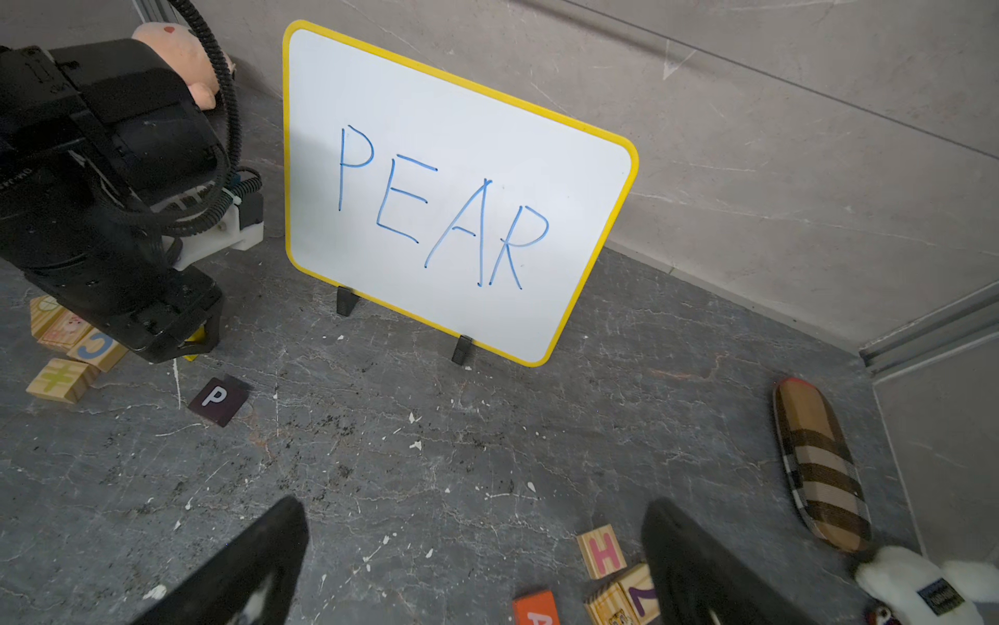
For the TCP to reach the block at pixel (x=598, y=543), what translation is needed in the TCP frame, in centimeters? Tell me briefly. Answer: Roughly 9.7 cm right, 20.6 cm down and 12.1 cm forward.
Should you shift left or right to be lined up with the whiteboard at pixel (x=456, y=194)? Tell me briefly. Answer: Left, I think.
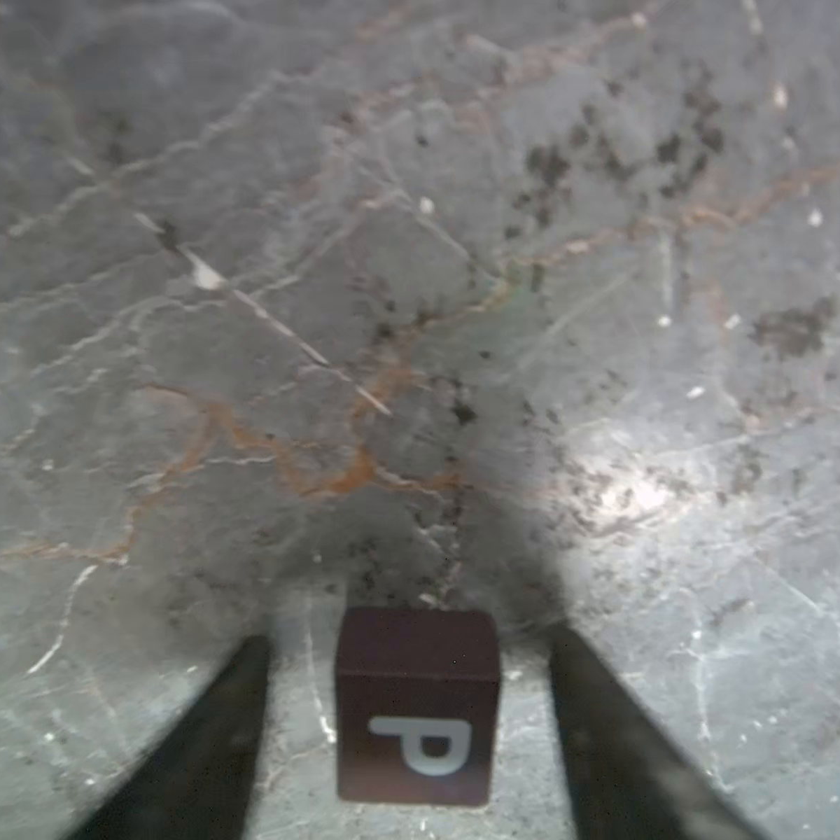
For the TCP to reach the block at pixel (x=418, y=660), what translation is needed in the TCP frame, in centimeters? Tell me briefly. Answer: Roughly 0.1 cm right, 1.2 cm up and 0.8 cm back.
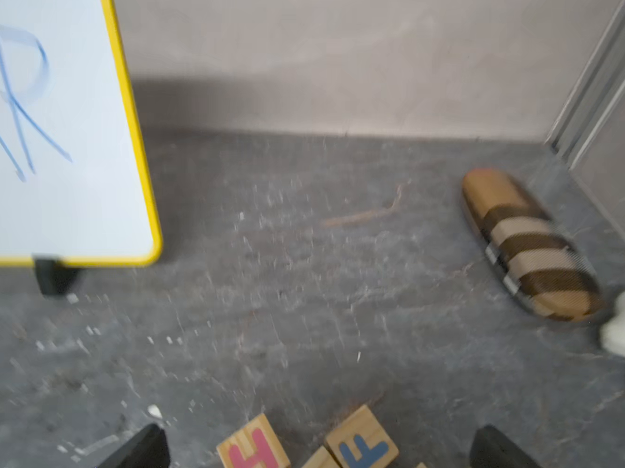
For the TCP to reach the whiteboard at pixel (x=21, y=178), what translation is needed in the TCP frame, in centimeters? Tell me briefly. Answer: Roughly 21.8 cm left, 3.6 cm up and 15.9 cm forward.
